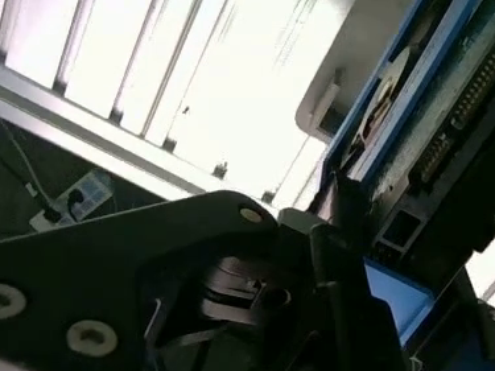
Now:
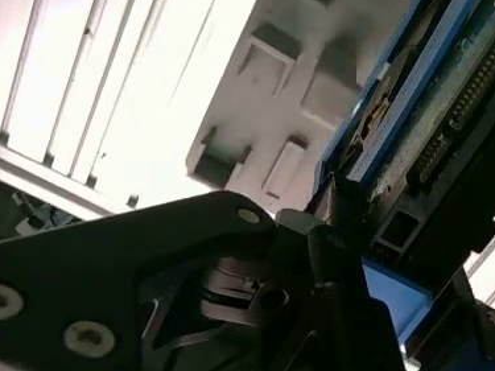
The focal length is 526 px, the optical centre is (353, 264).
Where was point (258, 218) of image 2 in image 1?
on the gripper
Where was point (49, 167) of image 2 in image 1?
[116, 124]
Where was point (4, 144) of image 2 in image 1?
[60, 95]
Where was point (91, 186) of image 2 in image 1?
[169, 150]
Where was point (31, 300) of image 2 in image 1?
on the gripper
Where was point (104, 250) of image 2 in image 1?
on the gripper
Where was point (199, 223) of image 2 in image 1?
on the gripper
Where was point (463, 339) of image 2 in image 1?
on the gripper
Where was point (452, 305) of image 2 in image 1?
on the gripper
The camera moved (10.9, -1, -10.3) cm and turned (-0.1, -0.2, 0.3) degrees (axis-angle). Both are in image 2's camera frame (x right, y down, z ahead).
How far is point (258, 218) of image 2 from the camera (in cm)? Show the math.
Same point in image 1: it moves with the camera, so can't triangulate
Depth by eye ≈ 11.0 cm
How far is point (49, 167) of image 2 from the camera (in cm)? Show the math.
Same point in image 1: (116, 124)
Lens distortion: small
With the camera's turn undone = (116, 124) rotated by (0.1, 0.2, -0.3) degrees = (117, 124)
Parallax in x = 117 − 49 = 68 px
Pixels from centre = 117 − 353 = -236 px
Depth = (focal length × move right − pixels from centre × move ahead) / parallax = (526 × 10.9 − (-236) × (-10.3)) / 68 = (5733.4 − 2430.8) / 68 = 3302.6 / 68 = 48.6 cm
